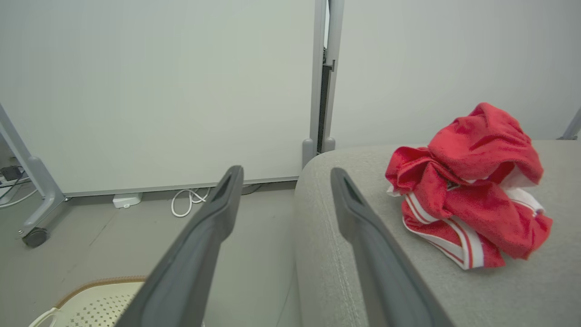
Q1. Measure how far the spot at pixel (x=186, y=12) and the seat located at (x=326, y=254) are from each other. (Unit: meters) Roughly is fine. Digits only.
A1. 0.65

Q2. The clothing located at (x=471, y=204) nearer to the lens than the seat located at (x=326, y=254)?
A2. yes

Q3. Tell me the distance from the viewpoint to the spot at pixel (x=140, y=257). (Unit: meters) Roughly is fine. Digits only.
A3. 0.66

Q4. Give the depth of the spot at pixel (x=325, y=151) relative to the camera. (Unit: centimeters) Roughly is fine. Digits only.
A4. 82

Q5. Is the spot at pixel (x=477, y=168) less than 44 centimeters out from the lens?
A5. yes

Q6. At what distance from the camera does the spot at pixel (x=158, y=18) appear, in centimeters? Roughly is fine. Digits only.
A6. 56

